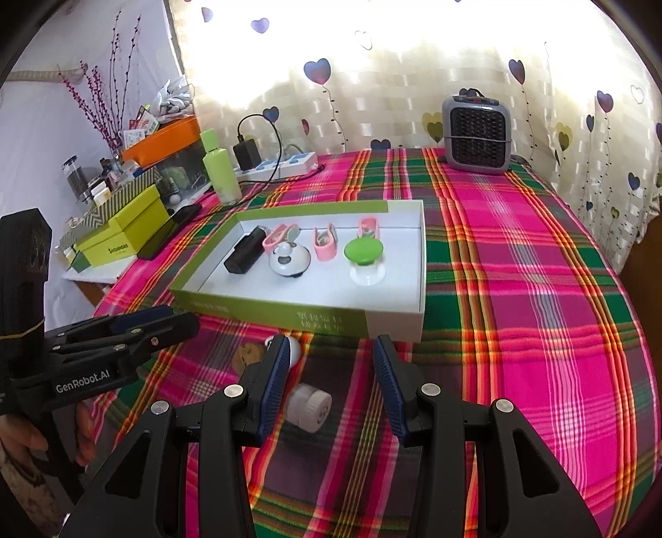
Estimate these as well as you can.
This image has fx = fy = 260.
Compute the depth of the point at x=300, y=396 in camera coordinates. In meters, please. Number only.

0.136

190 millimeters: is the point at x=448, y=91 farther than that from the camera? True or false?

True.

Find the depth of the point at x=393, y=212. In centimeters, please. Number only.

25.9

